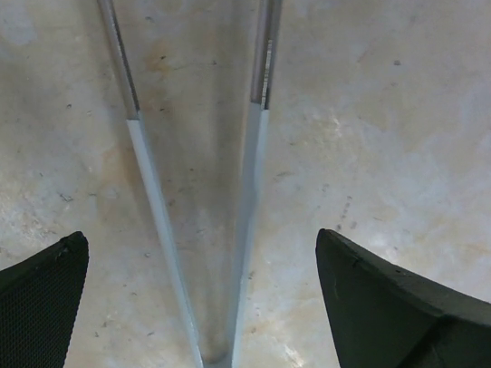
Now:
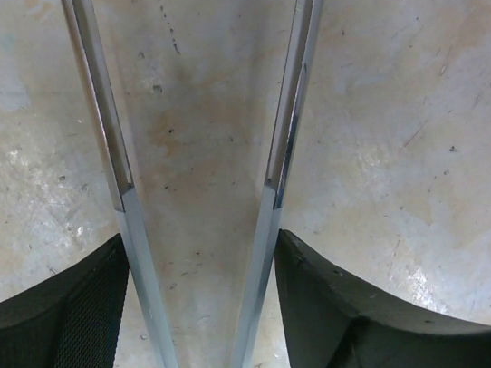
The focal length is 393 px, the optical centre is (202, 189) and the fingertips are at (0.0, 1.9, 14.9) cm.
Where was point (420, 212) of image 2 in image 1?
[376, 121]
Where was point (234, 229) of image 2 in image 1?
[222, 145]
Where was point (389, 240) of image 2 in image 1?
[353, 148]
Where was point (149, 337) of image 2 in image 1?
[153, 255]
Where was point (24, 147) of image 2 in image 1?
[32, 79]
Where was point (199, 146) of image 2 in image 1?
[188, 70]
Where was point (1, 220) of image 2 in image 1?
[14, 150]
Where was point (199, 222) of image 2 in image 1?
[191, 140]
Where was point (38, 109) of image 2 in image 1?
[44, 42]
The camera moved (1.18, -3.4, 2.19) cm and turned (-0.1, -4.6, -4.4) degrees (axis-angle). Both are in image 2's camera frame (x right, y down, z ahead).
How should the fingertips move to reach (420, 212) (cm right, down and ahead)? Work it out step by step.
Same point in image 1: (376, 121)
Lens distortion: small
With the camera's turn undone = (376, 121) rotated by (0.1, 4.6, 4.4) degrees = (420, 133)
Parallax in y = 133 - 212 = -79 px
Pixels from centre = 133 - 189 = -56 px
Depth = (focal length · move down - pixels from centre · move ahead) / parallax = (393 · (-3.4) - (-56) · 2.19) / (-79) = (-1336.2 - (-122.64)) / (-79) = -1213.56 / (-79) = 15.4 cm
Right of the camera ≈ 8.7 cm
Down from the camera ≈ 0.9 cm
Offset = (right, down, depth) - fingertips = (8.7, 0.9, 15.4) - (0.0, 1.9, 14.9) = (8.7, -1.0, 0.5) cm
Would the fingertips close on that exact spot? no
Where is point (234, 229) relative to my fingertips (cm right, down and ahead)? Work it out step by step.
Same point in image 1: (222, 145)
Lens distortion: small
With the camera's turn undone = (222, 145) rotated by (0.1, 4.6, 4.4) degrees = (257, 147)
Parallax in y = 147 - 229 = -82 px
Pixels from centre = 147 - 189 = -42 px
Depth = (focal length · move down - pixels from centre · move ahead) / parallax = (393 · (-3.4) - (-42) · 2.19) / (-82) = (-1336.2 - (-91.98)) / (-82) = -1244.22 / (-82) = 15.2 cm
Right of the camera = (x - centre x) · depth / focal length = (234 - 202) · 15.2 / 393 = 1.2 cm
Down from the camera = (y - centre y) · depth / focal length = (229 - 189) · 15.2 / 393 = 1.5 cm
Offset = (right, down, depth) - fingertips = (1.2, 1.5, 15.2) - (0.0, 1.9, 14.9) = (1.2, -0.4, 0.3) cm
Would the fingertips close on that exact spot? yes
